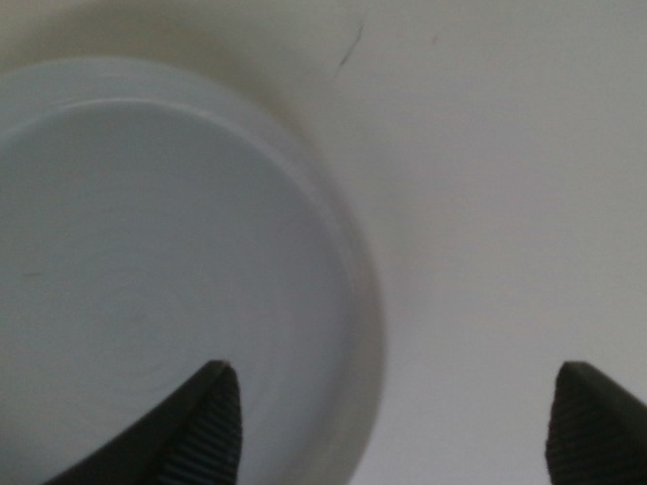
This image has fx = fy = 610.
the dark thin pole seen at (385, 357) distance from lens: not in this picture
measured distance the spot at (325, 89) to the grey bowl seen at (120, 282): 9.5 centimeters
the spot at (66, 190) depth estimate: 20.9 centimeters
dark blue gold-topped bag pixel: dark blue gold-topped bag not visible
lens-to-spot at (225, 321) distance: 20.8 centimeters
